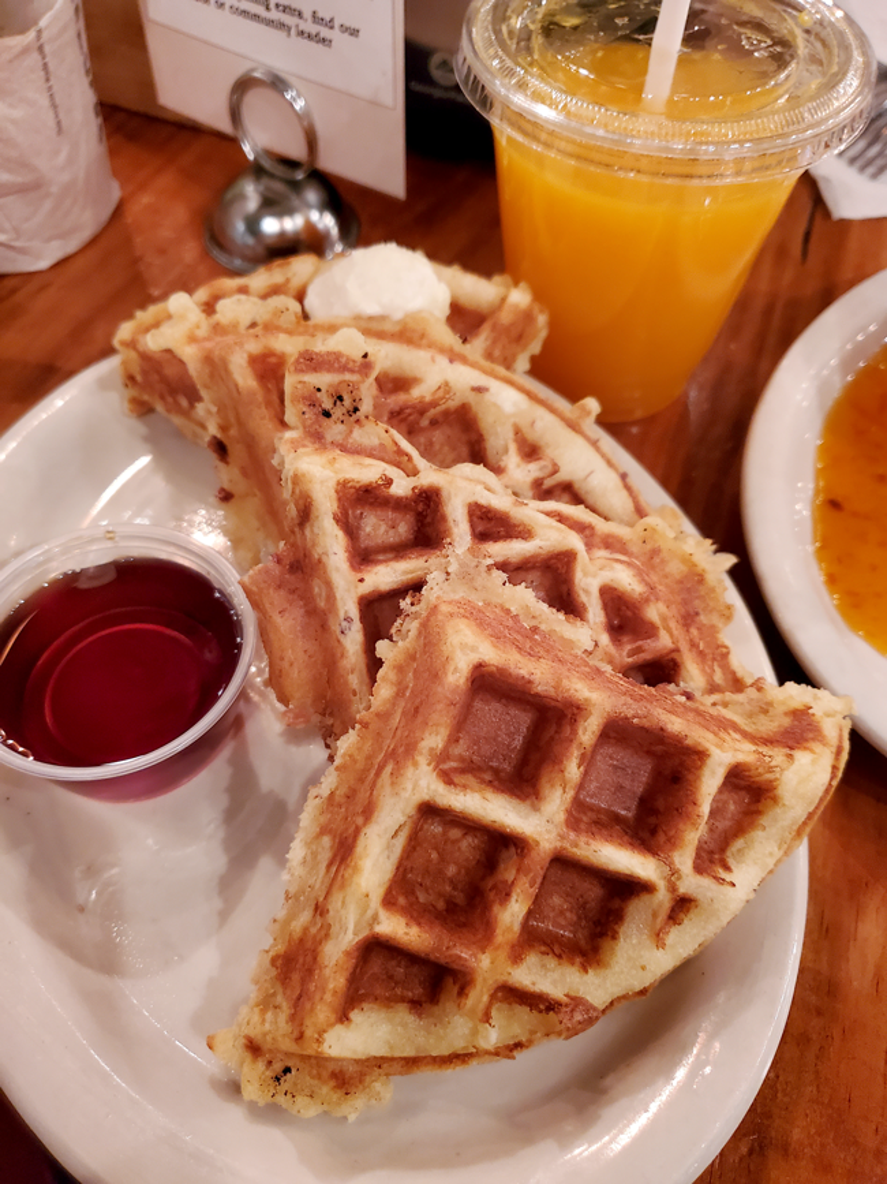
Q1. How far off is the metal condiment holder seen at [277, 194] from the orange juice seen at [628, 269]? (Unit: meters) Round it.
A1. 0.14 meters

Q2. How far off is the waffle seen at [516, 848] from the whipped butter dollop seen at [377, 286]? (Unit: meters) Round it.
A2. 0.15 meters

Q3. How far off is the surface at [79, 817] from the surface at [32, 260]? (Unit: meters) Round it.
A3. 0.20 meters

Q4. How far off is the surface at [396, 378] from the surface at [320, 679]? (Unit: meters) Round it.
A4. 0.08 meters

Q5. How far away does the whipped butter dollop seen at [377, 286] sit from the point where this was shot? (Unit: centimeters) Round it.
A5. 27 centimeters

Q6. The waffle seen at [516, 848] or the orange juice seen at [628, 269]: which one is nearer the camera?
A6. The waffle

